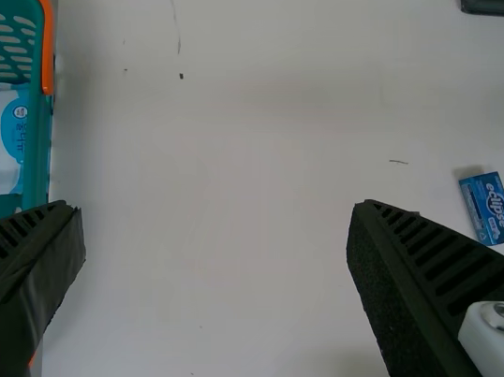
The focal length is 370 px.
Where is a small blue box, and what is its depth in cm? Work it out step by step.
Position in the image: (491, 214)
Opposite edges: (478, 175), (501, 243)
Size in the image = sqrt((501 - 478)^2 + (243 - 175)^2) = 72 px
Physical size: about 7.4 cm
Distance = focal length * physical size / size in the image = 370 * 7.4 / 72 = 38.0 cm
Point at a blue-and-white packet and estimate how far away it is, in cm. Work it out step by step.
Position in the image: (8, 99)
Opposite edges: (8, 83), (8, 194)
Size in the image = 194 - 83 = 111 px
Physical size: about 14.3 cm
Distance = focal length * physical size / size in the image = 370 * 14.3 / 111 = 47.7 cm
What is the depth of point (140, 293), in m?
0.345
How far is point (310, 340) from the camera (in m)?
0.358
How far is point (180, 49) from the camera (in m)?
0.398
